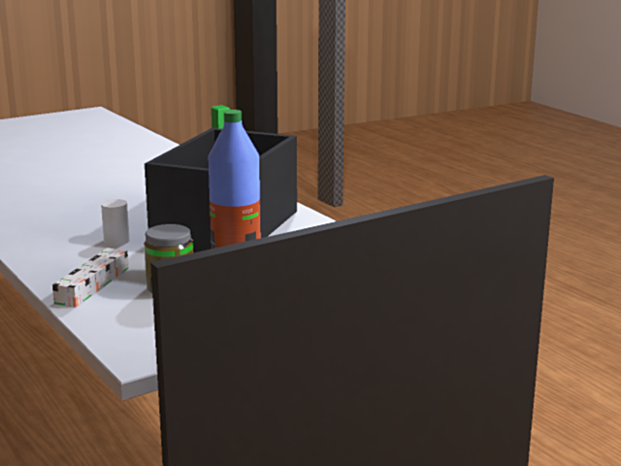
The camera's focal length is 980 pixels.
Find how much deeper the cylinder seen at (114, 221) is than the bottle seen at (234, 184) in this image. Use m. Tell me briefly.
Just about 0.25 meters.
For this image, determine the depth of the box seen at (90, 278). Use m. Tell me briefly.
About 1.71 meters from the camera.
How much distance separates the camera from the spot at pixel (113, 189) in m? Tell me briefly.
2.30 meters or so.
